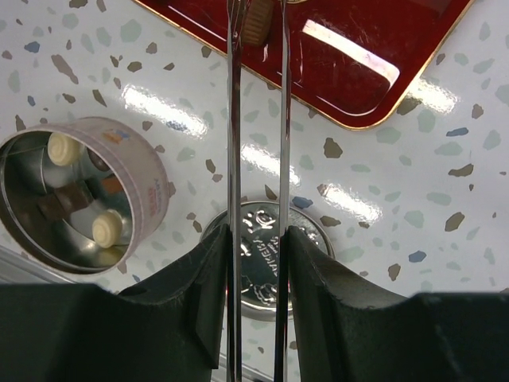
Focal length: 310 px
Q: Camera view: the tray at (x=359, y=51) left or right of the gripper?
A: right
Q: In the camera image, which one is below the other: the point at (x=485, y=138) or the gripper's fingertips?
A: the gripper's fingertips
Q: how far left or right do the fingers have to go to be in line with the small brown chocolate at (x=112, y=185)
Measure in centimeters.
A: 13.5 centimeters to the left
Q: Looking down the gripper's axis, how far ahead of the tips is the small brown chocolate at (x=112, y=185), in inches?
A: 4.3 inches
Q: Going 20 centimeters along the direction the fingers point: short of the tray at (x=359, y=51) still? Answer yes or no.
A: no
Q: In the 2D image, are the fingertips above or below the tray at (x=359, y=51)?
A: below
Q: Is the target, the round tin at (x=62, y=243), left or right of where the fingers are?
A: left
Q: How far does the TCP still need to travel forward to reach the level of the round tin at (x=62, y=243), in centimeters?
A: 8.4 centimeters
